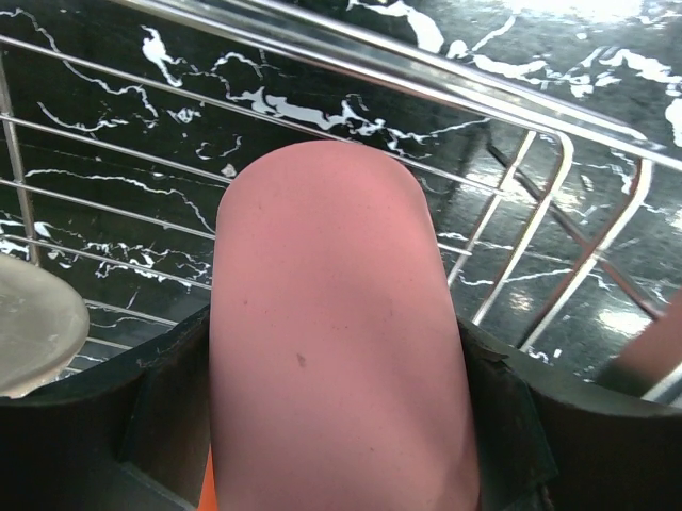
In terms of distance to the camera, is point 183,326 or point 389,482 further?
point 183,326

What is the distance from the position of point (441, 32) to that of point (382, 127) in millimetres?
41

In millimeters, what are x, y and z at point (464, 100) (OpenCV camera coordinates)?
(49, -64, 167)

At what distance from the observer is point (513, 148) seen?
0.175 m

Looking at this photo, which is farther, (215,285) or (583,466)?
(215,285)

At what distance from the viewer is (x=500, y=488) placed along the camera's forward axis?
0.092 m

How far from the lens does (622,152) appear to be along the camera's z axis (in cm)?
17.2

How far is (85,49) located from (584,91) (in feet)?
0.663

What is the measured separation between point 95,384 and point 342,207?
6.6 cm

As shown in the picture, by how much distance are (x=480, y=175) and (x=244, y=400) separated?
0.466ft

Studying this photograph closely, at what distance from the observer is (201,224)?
212 mm

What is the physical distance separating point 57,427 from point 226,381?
0.035 metres

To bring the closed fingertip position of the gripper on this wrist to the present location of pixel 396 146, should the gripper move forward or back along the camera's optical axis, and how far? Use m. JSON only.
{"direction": "forward", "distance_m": 0.031}

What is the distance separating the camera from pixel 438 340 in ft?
0.326

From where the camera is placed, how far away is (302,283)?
0.311 feet

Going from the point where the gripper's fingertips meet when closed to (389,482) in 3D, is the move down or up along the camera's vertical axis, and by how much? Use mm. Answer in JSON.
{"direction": "down", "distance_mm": 24}

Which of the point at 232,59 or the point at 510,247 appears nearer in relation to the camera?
the point at 232,59

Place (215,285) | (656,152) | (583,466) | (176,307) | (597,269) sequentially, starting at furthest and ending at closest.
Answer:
(176,307)
(597,269)
(656,152)
(215,285)
(583,466)

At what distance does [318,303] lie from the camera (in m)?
0.092

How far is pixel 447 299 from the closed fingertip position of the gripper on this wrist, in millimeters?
48

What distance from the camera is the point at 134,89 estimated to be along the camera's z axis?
6.98 inches

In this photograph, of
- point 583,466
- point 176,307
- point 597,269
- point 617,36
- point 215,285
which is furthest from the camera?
point 176,307

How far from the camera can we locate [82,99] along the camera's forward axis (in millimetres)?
182

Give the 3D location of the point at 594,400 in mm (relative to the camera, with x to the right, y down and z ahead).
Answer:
(43, 24, 70)

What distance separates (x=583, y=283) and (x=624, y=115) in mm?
84

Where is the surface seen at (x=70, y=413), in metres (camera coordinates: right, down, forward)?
(-0.044, 0.025, 0.067)

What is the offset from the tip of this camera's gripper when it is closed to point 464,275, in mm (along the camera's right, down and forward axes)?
(64, -11, 65)
